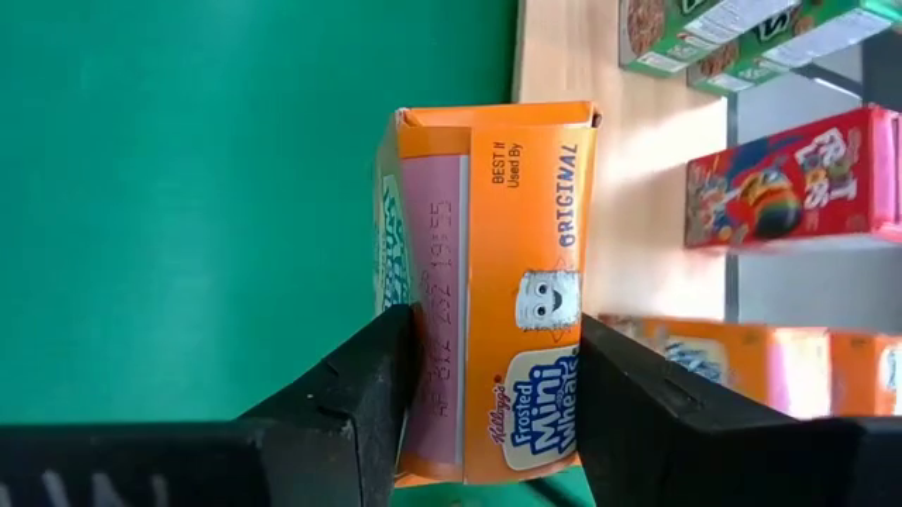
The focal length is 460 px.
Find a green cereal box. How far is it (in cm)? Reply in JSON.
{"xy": [674, 30], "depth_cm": 29.2}
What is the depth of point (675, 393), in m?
0.065
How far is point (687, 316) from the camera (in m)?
0.345
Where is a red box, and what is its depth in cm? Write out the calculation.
Pixel: (797, 189)
Opposite edges: (791, 129), (795, 245)
Span in the image = sqrt((795 - 791)^2 + (245 - 129)^2) = 116 px
True span: about 7.3 cm
Depth = focal length * true span / span in the image = 460 * 7.3 / 116 = 28.9 cm
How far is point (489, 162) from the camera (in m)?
0.079
